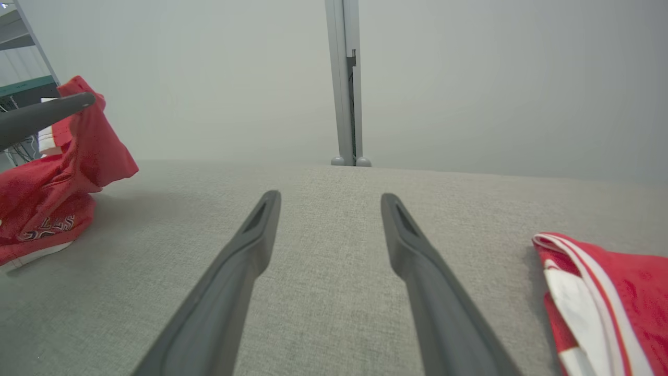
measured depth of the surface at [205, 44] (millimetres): 636
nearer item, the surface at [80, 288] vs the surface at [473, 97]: surface at [80, 288]
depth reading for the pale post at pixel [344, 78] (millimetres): 597
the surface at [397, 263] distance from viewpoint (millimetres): 84
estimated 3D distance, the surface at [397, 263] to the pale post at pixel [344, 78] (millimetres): 582
